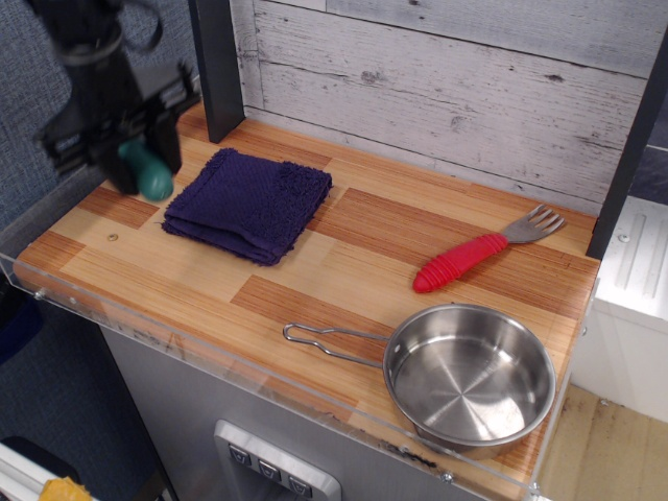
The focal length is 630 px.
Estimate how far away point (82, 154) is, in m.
0.386
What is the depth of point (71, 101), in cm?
38.2
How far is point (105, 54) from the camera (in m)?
0.335
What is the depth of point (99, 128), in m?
0.393
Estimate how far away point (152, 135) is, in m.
0.420
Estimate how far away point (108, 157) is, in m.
0.387
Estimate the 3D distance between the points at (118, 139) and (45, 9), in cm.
9.3
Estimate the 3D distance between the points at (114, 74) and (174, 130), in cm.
5.8
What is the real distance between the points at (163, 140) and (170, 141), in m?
0.006
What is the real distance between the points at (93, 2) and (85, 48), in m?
0.028
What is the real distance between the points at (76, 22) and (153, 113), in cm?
8.2
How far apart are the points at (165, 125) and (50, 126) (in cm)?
6.6
